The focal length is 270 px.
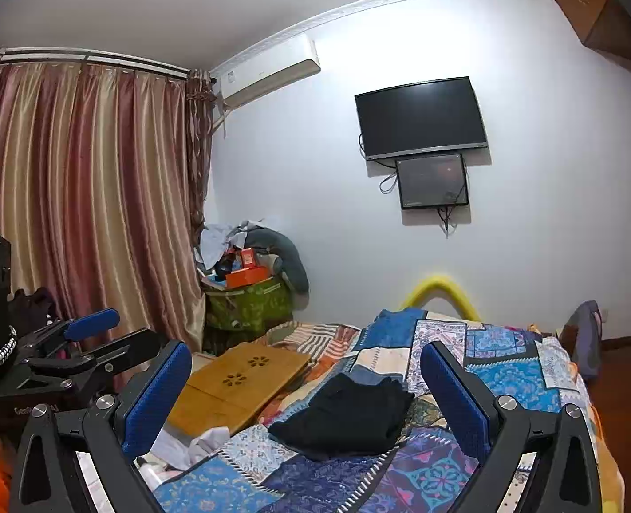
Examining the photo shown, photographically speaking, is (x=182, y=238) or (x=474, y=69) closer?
(x=474, y=69)

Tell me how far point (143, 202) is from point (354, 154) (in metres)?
1.364

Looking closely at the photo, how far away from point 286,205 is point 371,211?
608mm

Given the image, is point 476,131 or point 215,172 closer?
point 476,131

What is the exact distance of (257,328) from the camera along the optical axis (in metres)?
1.630

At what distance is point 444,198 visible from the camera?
1350 mm

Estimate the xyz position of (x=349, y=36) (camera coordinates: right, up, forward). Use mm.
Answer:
(240, 1489, 1402)

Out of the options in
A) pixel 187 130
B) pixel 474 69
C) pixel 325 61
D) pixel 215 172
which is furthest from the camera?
pixel 215 172

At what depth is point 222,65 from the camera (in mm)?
1838

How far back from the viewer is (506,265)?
1299 mm

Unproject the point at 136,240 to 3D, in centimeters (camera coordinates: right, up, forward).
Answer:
(-111.3, 11.3, 144.2)

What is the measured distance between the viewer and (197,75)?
1785 mm

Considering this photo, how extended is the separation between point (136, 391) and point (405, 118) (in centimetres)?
161.4

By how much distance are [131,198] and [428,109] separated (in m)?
1.842

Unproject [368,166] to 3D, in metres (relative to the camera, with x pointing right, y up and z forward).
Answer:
(0.322, 0.545, 1.580)

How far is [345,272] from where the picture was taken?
5.852 feet

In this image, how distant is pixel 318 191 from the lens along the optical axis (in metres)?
1.760

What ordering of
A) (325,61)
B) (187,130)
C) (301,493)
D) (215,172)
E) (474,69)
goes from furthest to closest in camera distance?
(215,172) → (187,130) → (325,61) → (474,69) → (301,493)

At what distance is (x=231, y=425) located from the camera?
0.586m

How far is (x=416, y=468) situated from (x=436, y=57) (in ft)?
6.106

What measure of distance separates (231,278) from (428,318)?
1180mm

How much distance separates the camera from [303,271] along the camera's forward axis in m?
1.832

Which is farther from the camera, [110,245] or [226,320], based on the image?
[226,320]
